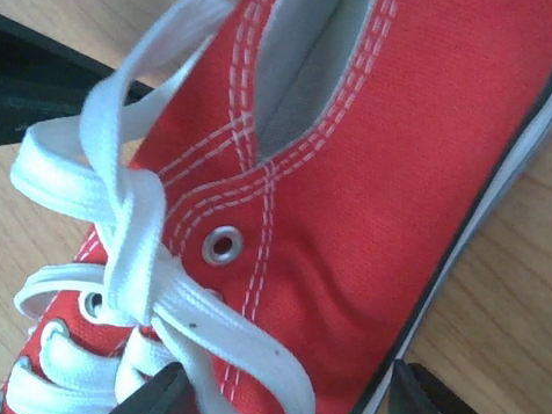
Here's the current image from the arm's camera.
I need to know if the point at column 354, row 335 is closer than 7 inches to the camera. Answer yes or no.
yes
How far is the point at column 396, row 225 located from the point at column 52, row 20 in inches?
around 7.5 inches
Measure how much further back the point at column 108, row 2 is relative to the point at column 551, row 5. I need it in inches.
around 4.2 inches
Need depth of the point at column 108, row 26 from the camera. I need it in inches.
around 7.6 inches
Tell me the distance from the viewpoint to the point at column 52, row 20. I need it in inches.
around 8.2 inches
